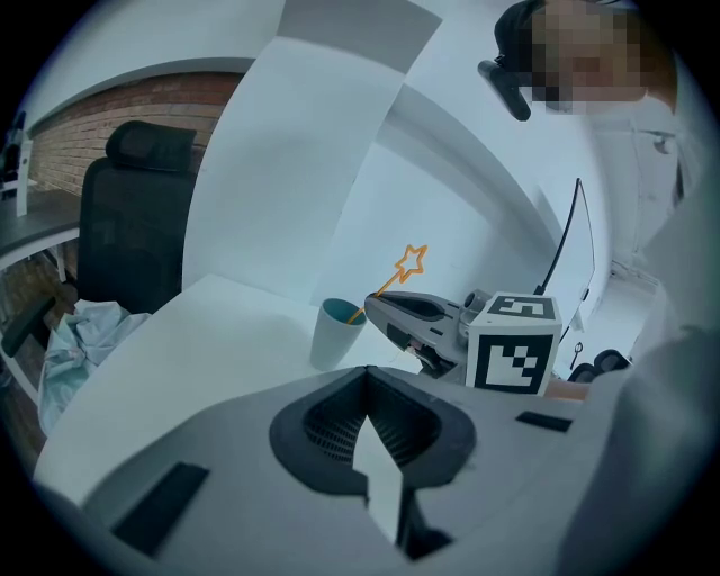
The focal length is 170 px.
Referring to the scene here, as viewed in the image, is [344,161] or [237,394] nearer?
[237,394]

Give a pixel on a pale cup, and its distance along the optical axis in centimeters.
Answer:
(334, 334), 25.0 centimeters

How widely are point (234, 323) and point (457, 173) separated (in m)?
0.861

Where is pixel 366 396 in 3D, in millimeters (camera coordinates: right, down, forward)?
(3, 70, 96)

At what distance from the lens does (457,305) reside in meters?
0.188

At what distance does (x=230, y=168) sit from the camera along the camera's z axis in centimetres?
29.8

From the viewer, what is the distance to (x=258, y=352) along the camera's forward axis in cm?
25.8

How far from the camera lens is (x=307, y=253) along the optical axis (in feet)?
1.367

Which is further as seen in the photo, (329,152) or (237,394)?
(329,152)

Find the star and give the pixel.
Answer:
[413,262]

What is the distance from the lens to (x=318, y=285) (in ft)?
2.074

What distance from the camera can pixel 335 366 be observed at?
0.290 metres

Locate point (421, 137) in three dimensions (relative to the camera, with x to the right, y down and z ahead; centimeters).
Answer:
(21.5, -53.9, 48.0)

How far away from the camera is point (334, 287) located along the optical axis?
2.128ft

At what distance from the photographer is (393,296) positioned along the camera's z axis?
0.199 m

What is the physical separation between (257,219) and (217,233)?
0.119m

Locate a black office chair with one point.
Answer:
(129, 226)

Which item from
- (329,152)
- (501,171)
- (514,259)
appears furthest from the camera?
(514,259)

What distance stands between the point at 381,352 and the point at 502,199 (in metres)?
0.882

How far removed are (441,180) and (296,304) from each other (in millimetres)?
675
